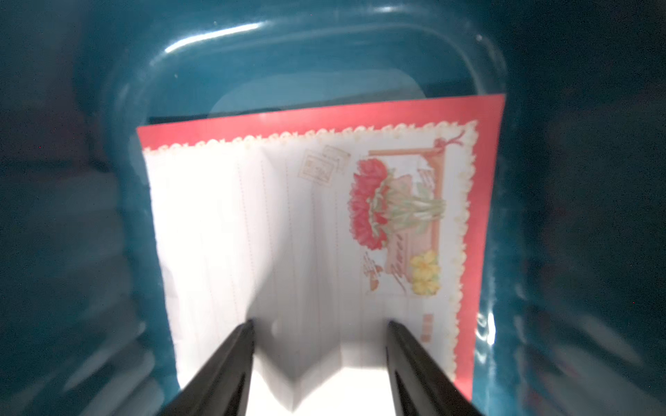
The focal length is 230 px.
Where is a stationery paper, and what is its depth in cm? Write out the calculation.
Pixel: (320, 213)
Edge pixels: (161, 266), (484, 246)
Apparent span = √((484 − 161)² + (266 − 246)²) = 324 px
True span ≈ 12.2 cm
Distance from the camera = focal length × true span / apparent span = 230 × 12.2 / 324 = 8.7 cm
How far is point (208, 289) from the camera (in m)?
0.091
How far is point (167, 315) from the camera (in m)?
0.094
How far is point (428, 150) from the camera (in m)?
0.078
